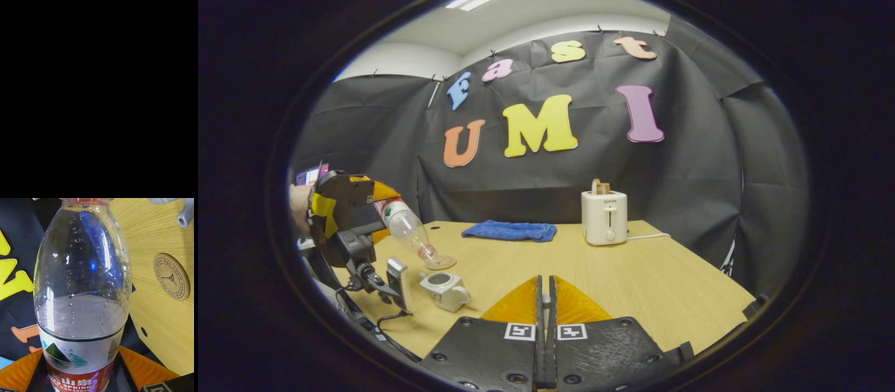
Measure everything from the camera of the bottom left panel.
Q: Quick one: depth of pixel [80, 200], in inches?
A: approx. 2.9 in
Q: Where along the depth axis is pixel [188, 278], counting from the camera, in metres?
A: approx. 0.228 m
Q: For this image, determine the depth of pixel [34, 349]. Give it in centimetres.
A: approx. 78.1 cm
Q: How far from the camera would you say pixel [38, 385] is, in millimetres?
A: approx. 94 mm
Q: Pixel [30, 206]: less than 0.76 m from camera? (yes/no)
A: yes
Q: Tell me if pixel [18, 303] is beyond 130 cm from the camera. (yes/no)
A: no
